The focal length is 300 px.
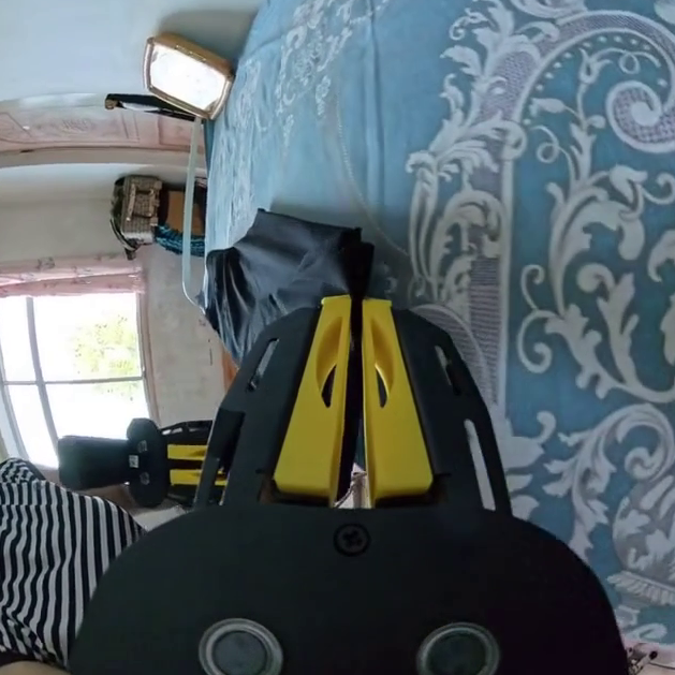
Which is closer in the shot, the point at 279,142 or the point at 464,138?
the point at 464,138

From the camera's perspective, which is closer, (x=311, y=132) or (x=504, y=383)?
(x=504, y=383)

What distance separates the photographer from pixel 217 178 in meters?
0.945

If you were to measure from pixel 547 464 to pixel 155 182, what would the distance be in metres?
2.797

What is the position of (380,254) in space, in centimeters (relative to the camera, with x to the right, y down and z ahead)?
(3.3, -6.3, 22.4)

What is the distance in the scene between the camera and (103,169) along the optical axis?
168.4 centimetres

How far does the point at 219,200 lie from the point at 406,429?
3.393 feet

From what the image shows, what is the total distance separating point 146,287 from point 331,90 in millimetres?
3335

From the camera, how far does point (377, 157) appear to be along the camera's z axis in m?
0.216

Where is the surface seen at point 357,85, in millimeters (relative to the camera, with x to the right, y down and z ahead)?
(17, -241, 227)

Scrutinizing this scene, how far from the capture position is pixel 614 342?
9.0 centimetres

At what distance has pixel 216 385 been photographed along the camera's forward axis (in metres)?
3.590

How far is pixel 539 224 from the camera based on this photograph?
0.115 meters

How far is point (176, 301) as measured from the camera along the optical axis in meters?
3.098

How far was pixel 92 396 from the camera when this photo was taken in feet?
9.721

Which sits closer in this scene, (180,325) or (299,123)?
(299,123)

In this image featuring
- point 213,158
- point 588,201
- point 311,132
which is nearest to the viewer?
point 588,201

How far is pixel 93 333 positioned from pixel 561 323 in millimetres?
3964

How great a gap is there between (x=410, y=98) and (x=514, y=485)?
10.27 inches

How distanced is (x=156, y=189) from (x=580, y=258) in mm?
2760

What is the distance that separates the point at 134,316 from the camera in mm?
3003

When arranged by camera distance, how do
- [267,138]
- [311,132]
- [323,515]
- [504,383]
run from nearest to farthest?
[323,515]
[504,383]
[311,132]
[267,138]

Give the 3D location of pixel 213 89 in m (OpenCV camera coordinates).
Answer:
(-0.492, -0.922, 0.848)
